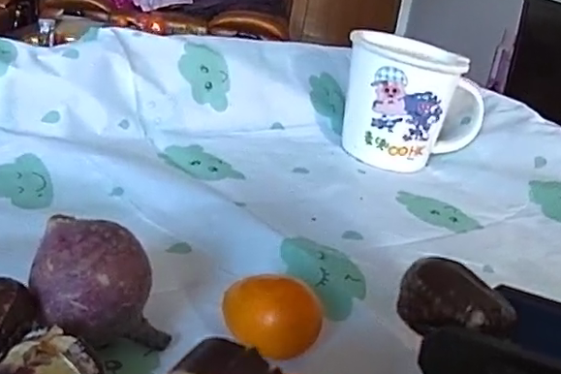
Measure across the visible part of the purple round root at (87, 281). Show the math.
Physical span ≈ 4.5 cm
Opposite edges: (28, 280), (151, 284)
Apparent span = √((151 − 28)² + (284 − 280)²) = 123 px
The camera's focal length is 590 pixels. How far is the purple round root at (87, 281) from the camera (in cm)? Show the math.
Distance = focal length × physical span / apparent span = 590 × 4.5 / 123 = 21.6 cm
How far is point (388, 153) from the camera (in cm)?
45.3
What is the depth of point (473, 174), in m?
0.46
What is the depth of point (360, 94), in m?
0.45
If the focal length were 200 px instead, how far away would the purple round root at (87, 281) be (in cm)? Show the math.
Distance = focal length × physical span / apparent span = 200 × 4.5 / 123 = 7.3 cm
